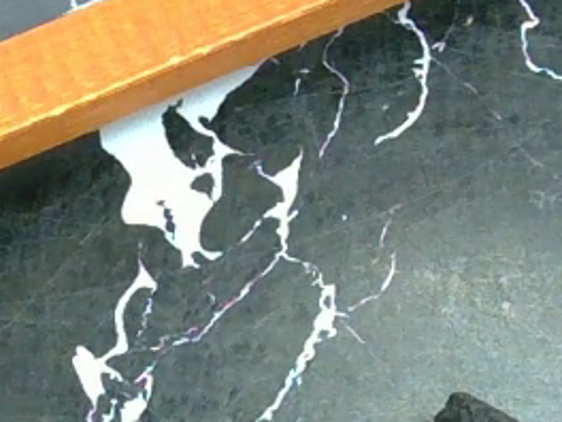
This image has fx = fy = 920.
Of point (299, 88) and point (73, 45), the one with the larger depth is point (299, 88).
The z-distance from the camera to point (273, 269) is 6.6 inches.
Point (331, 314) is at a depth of 6.4 inches.
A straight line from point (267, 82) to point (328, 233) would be 1.4 inches long.
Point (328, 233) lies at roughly 6.7 inches from the camera.
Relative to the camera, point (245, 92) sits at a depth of 7.3 inches.
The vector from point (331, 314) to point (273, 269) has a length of 0.5 inches.
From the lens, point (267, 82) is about 7.3 inches away.
